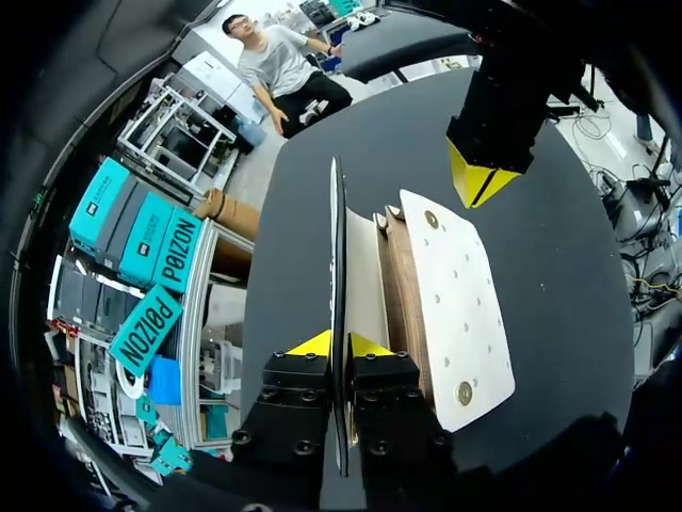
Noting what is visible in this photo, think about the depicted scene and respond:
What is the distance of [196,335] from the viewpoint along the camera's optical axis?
2.308 feet

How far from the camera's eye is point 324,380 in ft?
0.25

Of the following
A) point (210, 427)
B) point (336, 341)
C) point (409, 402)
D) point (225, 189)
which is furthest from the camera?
point (225, 189)

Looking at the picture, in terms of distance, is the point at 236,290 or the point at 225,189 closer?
the point at 236,290

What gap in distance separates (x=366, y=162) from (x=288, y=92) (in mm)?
1265

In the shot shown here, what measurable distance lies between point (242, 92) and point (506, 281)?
466.5 cm

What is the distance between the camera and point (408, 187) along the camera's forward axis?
1.143 ft

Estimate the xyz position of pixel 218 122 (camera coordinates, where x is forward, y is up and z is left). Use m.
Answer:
(2.765, 2.095, 1.934)

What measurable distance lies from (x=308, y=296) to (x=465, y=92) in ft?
1.80

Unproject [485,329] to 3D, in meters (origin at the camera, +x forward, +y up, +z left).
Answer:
(0.166, -0.068, -0.132)

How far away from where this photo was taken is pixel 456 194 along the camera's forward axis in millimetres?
296

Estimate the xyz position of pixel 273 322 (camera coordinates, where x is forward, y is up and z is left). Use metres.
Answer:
(0.402, -0.131, 0.128)

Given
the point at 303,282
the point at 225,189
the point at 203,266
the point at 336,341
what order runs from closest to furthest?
the point at 336,341 → the point at 303,282 → the point at 203,266 → the point at 225,189

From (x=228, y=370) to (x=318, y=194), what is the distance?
3.599ft

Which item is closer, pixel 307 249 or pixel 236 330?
pixel 307 249

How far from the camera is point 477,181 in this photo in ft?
0.35

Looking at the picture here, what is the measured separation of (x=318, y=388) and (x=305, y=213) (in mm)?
420

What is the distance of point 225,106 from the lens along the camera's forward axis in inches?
108.93

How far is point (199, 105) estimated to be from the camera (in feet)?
8.07

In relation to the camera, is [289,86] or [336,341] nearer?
[336,341]

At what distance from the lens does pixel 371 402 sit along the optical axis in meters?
0.07

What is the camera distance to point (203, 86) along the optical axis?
2358 millimetres

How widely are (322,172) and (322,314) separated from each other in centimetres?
31.5
